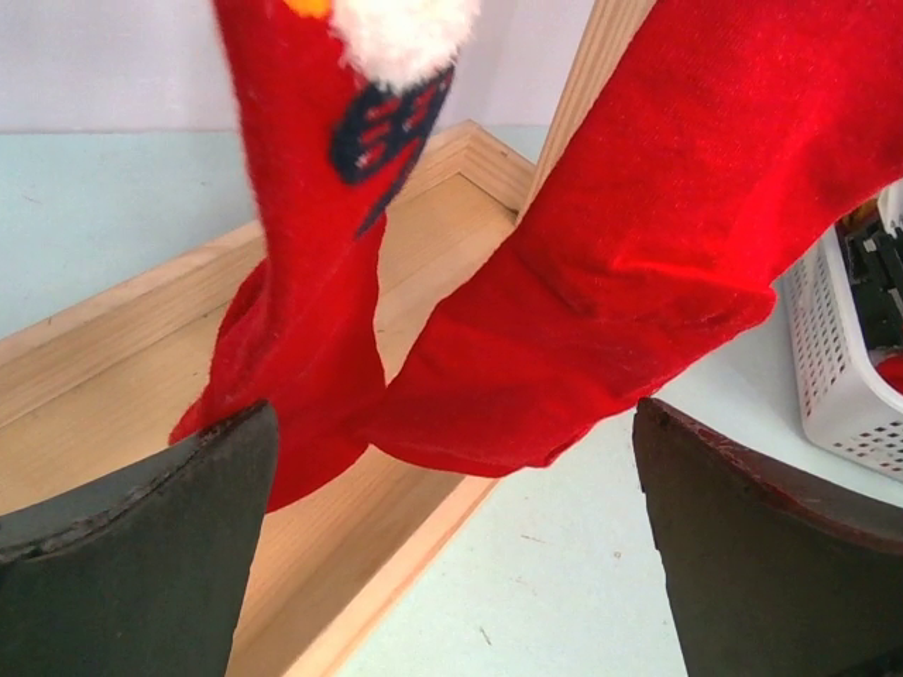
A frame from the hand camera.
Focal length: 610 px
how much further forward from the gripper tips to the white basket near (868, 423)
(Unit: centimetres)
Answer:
Approximately 14.9 cm.
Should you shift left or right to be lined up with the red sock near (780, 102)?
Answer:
Right.
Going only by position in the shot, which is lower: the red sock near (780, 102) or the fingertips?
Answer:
The fingertips.
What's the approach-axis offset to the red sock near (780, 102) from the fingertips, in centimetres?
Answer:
Approximately 1.1 cm.
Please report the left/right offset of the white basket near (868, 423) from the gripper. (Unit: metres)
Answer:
Right 0.297 m.
